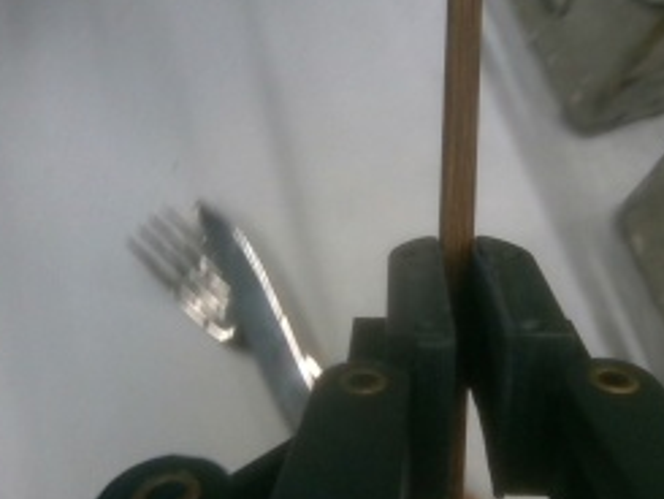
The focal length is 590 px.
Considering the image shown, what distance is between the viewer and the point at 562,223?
0.22 meters

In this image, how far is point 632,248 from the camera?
8.19 inches

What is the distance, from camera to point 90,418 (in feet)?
0.70

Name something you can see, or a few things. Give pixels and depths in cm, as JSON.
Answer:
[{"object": "brown chopstick", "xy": [459, 82], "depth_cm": 8.3}]

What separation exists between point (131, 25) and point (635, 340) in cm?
24.2

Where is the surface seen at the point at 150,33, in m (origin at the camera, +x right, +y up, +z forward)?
(-0.077, 0.093, 0.262)

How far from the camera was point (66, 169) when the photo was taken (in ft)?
0.81

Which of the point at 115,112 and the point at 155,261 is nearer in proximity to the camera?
the point at 155,261

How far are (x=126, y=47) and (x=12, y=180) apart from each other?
0.234 ft

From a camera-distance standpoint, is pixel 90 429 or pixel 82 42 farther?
pixel 82 42

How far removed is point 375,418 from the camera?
0.06m

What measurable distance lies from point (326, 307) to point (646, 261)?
0.383 ft

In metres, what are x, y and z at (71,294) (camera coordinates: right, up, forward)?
(-0.094, -0.016, 0.228)

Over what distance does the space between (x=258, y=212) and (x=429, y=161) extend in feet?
0.23

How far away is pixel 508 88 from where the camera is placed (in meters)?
0.24

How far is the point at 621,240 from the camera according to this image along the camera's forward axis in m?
0.21

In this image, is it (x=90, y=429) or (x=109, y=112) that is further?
(x=109, y=112)

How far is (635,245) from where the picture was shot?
0.674 feet
